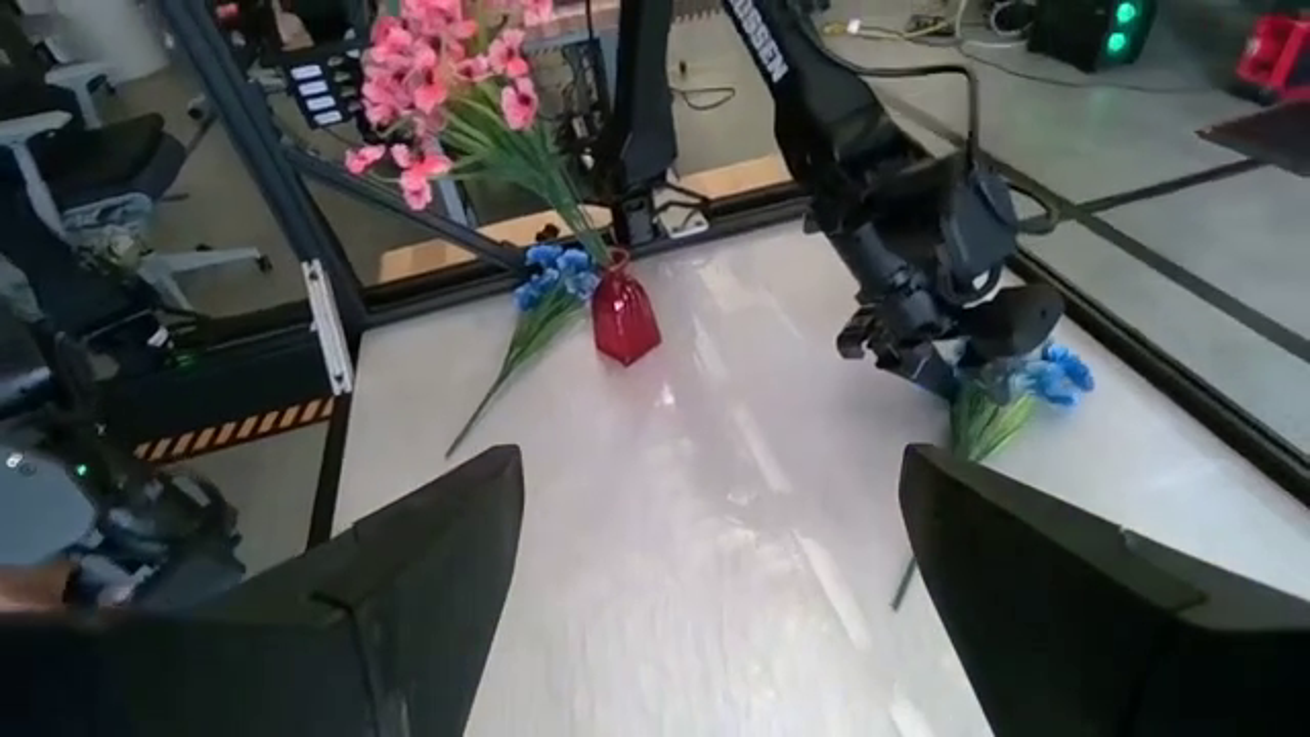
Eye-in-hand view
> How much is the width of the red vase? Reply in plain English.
That'd be about 5.5 cm.
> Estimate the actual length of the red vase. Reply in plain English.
Looks like 9.7 cm.
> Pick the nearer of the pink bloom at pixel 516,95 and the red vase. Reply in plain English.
Pretty sure it's the pink bloom.
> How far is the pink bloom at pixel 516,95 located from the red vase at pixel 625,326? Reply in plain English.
25.6 cm or so.
